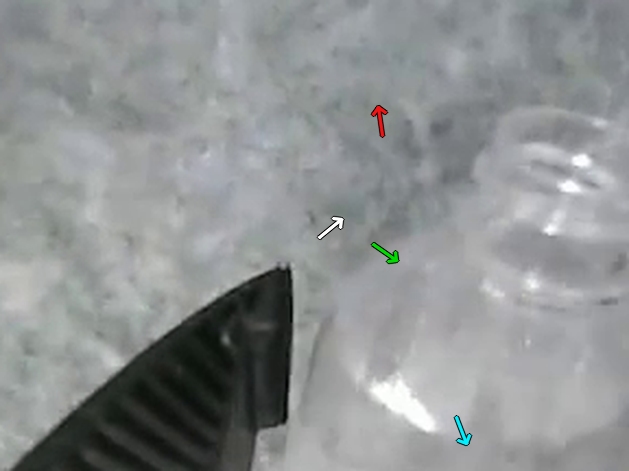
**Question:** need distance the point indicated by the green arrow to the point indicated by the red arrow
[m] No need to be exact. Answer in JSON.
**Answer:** {"result_m": 0.02}

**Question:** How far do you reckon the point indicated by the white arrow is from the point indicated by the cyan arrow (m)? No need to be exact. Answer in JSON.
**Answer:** {"result_m": 0.03}

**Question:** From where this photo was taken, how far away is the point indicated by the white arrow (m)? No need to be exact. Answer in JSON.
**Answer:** {"result_m": 0.13}

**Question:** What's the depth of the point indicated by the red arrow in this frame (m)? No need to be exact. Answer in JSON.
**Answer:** {"result_m": 0.12}

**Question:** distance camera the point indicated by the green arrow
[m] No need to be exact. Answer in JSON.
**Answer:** {"result_m": 0.13}

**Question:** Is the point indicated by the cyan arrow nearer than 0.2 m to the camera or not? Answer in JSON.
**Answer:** {"result": true}

